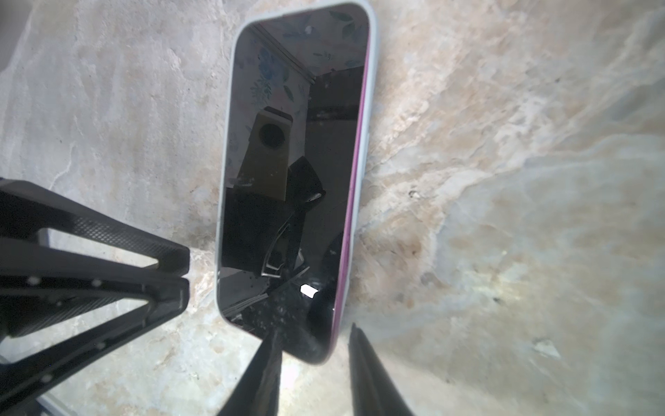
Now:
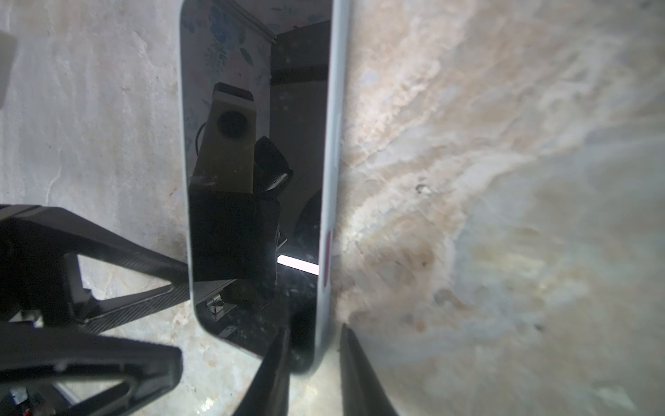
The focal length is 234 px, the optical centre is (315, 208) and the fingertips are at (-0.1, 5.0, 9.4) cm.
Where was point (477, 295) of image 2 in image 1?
[453, 276]
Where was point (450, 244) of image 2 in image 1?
[433, 237]
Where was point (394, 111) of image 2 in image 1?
[394, 135]
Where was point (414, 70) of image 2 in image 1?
[409, 106]
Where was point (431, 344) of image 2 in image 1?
[417, 317]
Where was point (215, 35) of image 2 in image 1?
[262, 72]
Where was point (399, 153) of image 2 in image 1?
[397, 166]
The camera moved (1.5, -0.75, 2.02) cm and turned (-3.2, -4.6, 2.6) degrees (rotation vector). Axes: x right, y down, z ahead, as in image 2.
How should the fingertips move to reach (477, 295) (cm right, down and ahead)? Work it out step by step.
Same point in image 1: (453, 276)
Lens distortion: small
Corrected for the turn = (453, 276) rotated by (3.2, 4.6, -2.6) degrees = (480, 258)
Disparity in y = 258 - 295 = -37 px
Pixels from centre = 258 - 208 = 50 px
Depth = (focal length × move down - pixels from centre × move ahead) / disparity = (234 × (-0.75) - 50 × 2.02) / (-37) = (-175.5 - 101) / (-37) = -276.5 / (-37) = 7.5 cm
Right of the camera ≈ 5.3 cm
Down from the camera ≈ 2.6 cm
From the fingertips = (right, down, depth) - fingertips = (5.3, 2.6, 7.5) - (-0.1, 5.0, 9.4) = (5.4, -2.4, -1.9) cm
Is that point where the fingertips would close? no
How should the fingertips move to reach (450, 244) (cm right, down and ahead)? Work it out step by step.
Same point in image 1: (433, 237)
Lens distortion: small
Corrected for the turn = (433, 237) rotated by (3.2, 4.6, -2.6) degrees = (458, 219)
Disparity in y = 219 - 244 = -25 px
Pixels from centre = 219 - 208 = 11 px
Depth = (focal length × move down - pixels from centre × move ahead) / disparity = (234 × (-0.75) - 11 × 2.02) / (-25) = (-175.5 - 22.22) / (-25) = -197.72 / (-25) = 7.9 cm
Right of the camera = (x - centre x) × depth / focal length = (450 - 315) × 7.9 / 234 = 4.6 cm
Down from the camera = (y - centre y) × depth / focal length = (244 - 208) × 7.9 / 234 = 1.2 cm
From the fingertips = (right, down, depth) - fingertips = (4.6, 1.2, 7.9) - (-0.1, 5.0, 9.4) = (4.7, -3.8, -1.5) cm
Is that point where the fingertips would close? no
